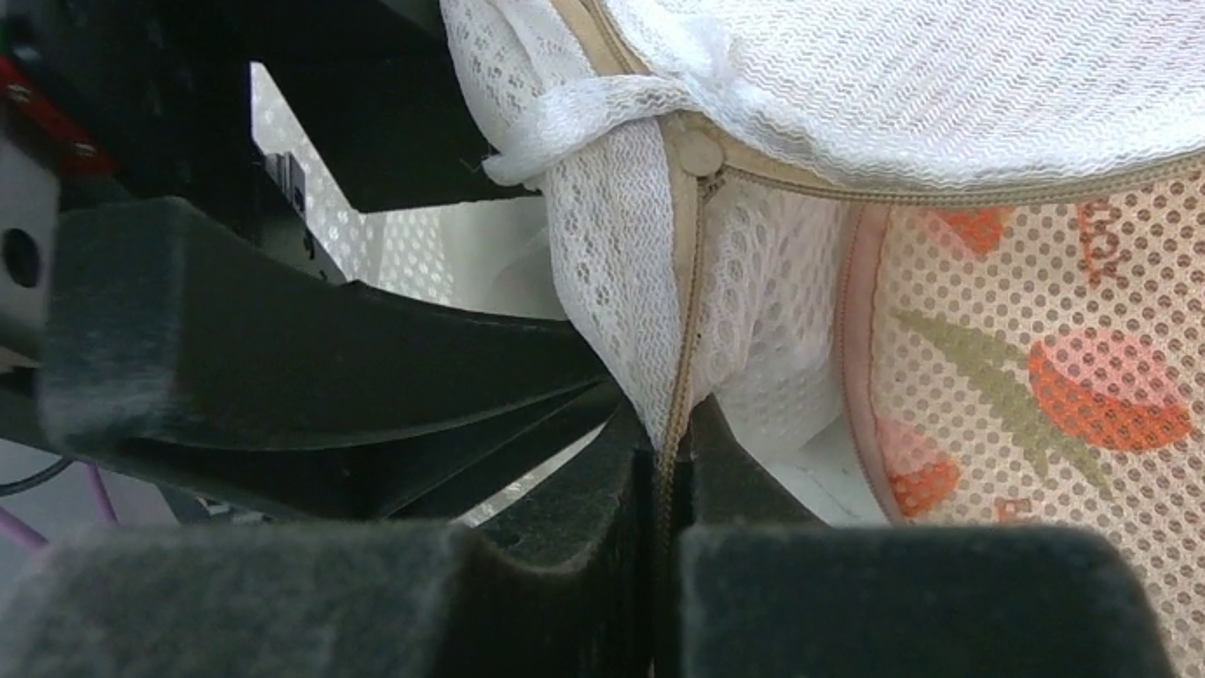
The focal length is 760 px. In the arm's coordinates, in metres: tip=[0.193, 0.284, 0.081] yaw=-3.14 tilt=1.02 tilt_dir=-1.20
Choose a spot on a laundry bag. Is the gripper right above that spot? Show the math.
Laundry bag: at (970, 138)
Going straight down, the gripper lands at: (672, 392)
Offset right in the image ≈ 0.059 m
Offset up in the image ≈ 0.041 m
Image right, in the arm's axes = (cos(yaw), sin(yaw)) = (cos(-3.14), sin(-3.14)) = (-1.000, -0.002)
Image up, in the arm's axes = (-sin(yaw), cos(yaw)) = (0.002, -1.000)
Move = offset right × image right + offset up × image up = 0.059 × (-1.000, -0.002) + 0.041 × (0.002, -1.000) = (-0.059, -0.041) m
Target = tip + move = (0.193, 0.284) + (-0.059, -0.041) = (0.134, 0.243) m
Length of the move = √((-0.059)² + (-0.041)²) = 0.072 m
Lined up (within 0.02 m)? 0.072 ≥ 0.02, so no
